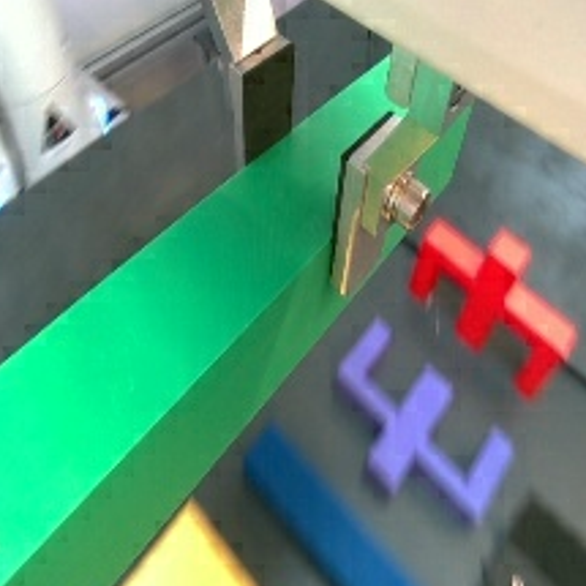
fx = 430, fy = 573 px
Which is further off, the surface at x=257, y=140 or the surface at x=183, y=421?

The surface at x=257, y=140.

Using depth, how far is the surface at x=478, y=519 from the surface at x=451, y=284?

8.8 inches.

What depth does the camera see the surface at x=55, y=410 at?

3.7 inches.

